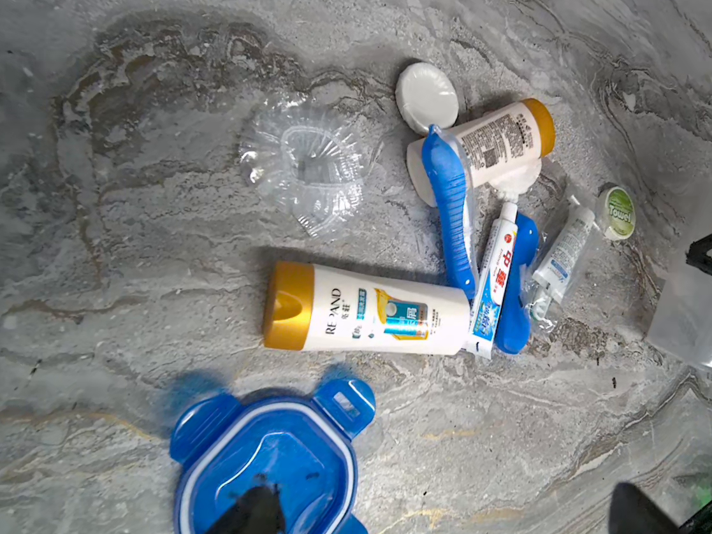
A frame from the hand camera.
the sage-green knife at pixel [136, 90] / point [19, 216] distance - Not visible
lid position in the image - [238, 438]
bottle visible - Yep
